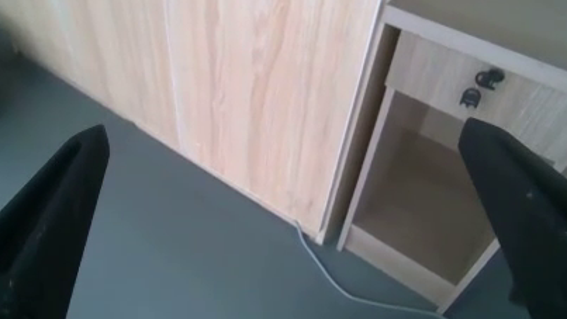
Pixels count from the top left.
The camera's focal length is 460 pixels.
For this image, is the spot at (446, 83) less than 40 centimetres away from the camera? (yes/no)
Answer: No.
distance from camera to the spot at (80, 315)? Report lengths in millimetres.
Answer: 942 millimetres.
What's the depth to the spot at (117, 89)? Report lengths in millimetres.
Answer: 1138 millimetres.
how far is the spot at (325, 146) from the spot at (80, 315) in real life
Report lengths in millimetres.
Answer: 620 millimetres.
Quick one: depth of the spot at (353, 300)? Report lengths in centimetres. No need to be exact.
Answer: 103 centimetres.
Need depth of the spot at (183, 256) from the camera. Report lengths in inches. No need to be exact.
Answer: 42 inches.
